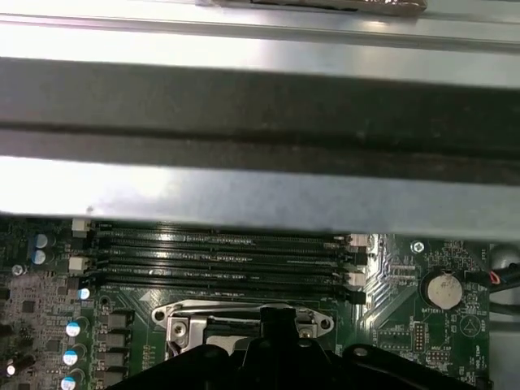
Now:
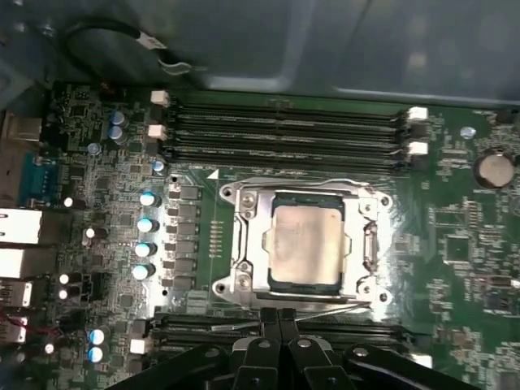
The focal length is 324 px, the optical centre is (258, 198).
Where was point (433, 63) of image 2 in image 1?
hidden
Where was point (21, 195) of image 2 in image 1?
out of view
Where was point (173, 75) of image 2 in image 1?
hidden
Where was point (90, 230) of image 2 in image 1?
[10, 367]
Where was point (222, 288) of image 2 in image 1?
out of view
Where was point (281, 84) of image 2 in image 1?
hidden
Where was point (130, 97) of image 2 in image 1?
hidden
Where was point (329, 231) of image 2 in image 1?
hidden
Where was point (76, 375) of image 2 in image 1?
out of view
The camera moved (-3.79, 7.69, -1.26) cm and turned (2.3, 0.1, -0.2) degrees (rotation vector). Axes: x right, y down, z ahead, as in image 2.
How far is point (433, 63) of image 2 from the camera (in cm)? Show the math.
Same point in image 1: hidden, so can't triangulate
Depth by eye ≈ 16.0 cm
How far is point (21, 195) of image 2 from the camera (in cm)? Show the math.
Same point in image 1: out of view, so can't triangulate
Depth by eye ≈ 17.6 cm
